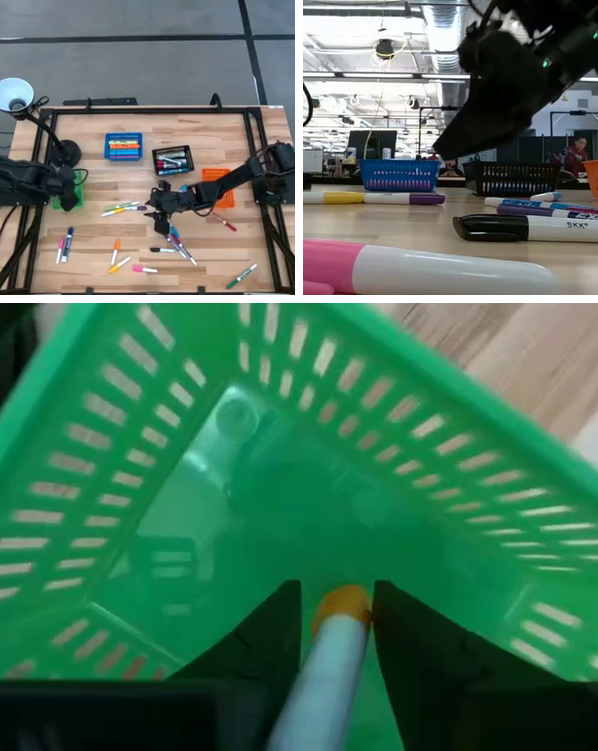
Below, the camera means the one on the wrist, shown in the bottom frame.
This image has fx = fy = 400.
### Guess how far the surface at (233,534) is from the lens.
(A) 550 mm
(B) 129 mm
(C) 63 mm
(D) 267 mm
B

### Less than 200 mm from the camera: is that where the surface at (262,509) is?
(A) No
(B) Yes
B

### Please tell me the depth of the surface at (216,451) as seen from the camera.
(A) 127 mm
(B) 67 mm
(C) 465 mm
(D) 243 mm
A

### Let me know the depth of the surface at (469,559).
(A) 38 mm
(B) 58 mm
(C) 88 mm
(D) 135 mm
D

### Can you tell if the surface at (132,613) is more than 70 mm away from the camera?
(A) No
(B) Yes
B

